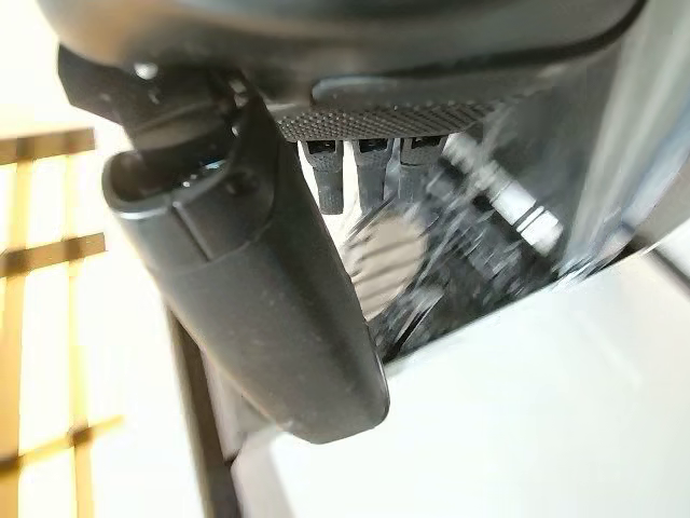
Measured from the camera, the spot at pixel (x=305, y=412) is 87 mm away.
Comparing the spot at pixel (x=411, y=152) and the spot at pixel (x=304, y=236), the more distant object is the spot at pixel (x=411, y=152).
From the viewpoint of this photo, the spot at pixel (x=346, y=107) is 60 mm away.
The z-distance from the camera to the spot at pixel (x=376, y=135) is 81 mm.
The spot at pixel (x=346, y=107) and the spot at pixel (x=305, y=412) are 73 mm apart.
From the lens, the spot at pixel (x=673, y=42) is about 153 mm away.
From the lens, the spot at pixel (x=347, y=339) is about 78 mm away.
